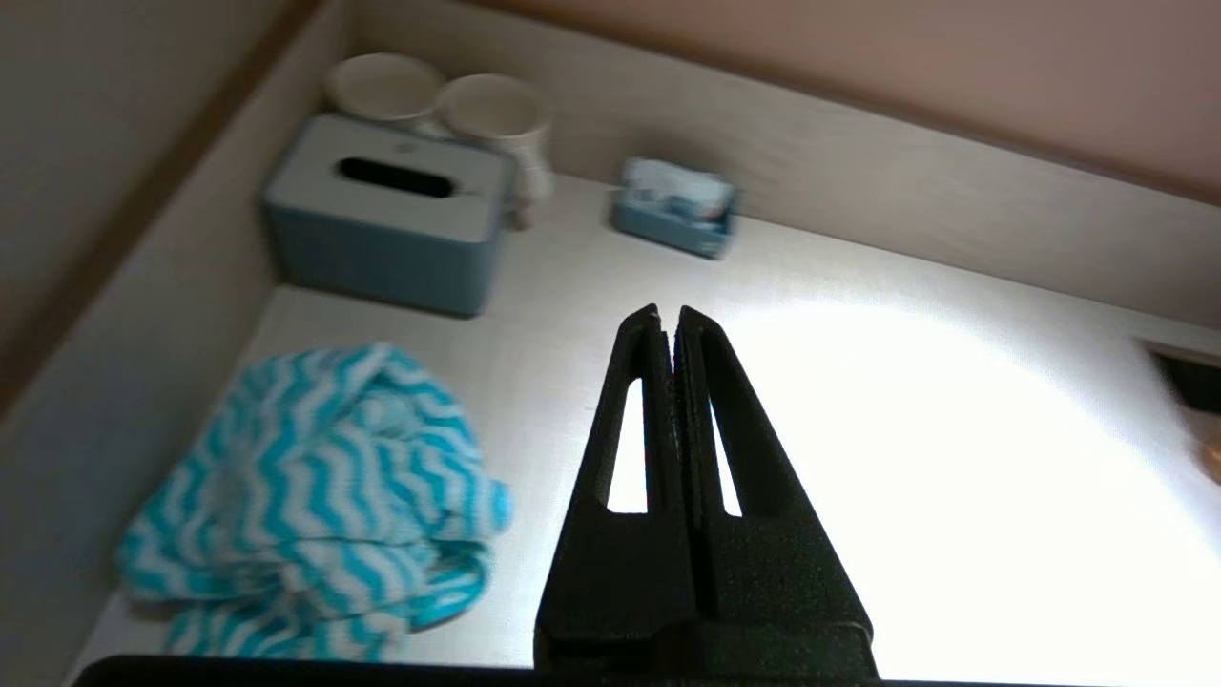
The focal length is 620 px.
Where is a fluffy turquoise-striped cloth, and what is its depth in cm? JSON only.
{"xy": [324, 516], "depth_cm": 27.5}
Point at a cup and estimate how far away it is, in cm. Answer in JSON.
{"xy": [383, 87], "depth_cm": 50.4}
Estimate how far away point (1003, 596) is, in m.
0.478
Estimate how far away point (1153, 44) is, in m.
0.510
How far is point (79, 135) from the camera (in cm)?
27.3
